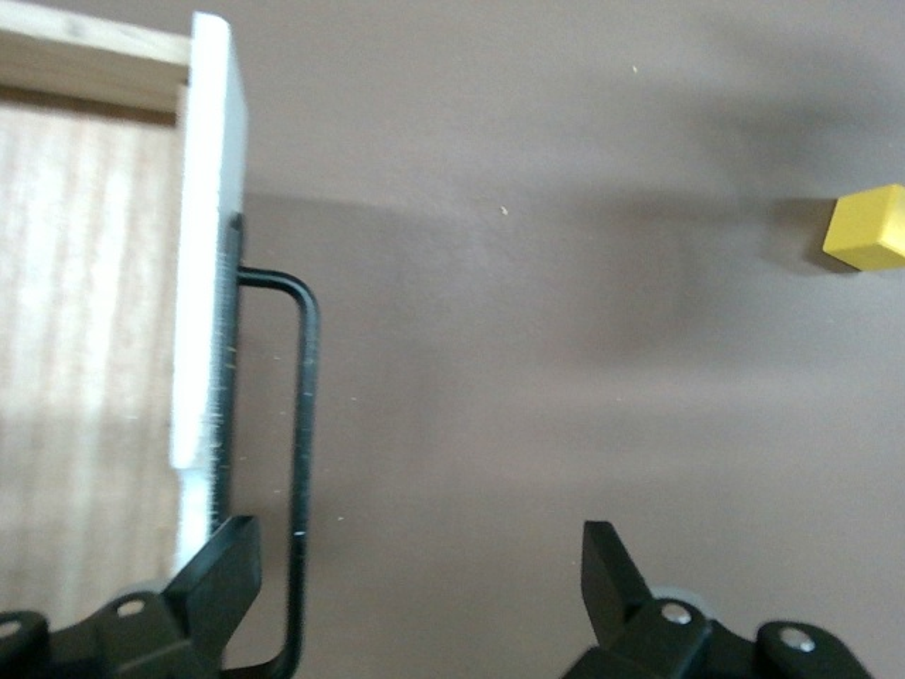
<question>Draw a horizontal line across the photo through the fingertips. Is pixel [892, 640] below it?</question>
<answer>Yes.</answer>
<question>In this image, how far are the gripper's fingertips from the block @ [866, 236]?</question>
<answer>The fingertips are 43.8 centimeters from the block @ [866, 236].</answer>
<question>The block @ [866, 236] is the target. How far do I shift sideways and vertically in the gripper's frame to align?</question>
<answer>In the gripper's own frame, pointing the fingers straight at the block @ [866, 236] calls for a shift of 32.5 centimeters to the right and 12.3 centimeters up.</answer>
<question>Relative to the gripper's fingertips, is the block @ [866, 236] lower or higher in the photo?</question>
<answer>The block @ [866, 236] is higher in the photo.</answer>
